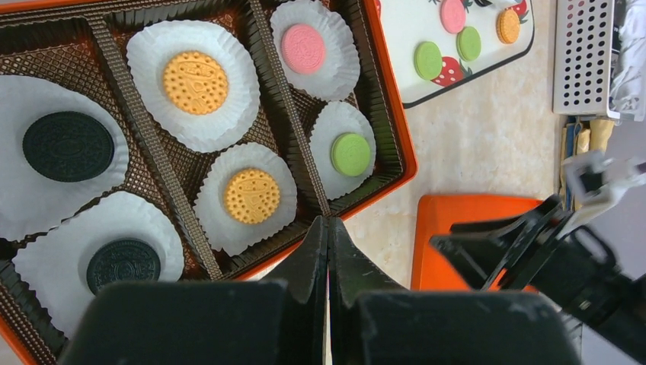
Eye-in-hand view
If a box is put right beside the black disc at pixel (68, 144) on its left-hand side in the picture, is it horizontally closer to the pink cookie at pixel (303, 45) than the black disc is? no
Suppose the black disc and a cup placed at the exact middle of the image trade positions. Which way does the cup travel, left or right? left
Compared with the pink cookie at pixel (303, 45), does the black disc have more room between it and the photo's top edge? yes
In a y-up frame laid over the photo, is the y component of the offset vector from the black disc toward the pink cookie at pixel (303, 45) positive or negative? positive
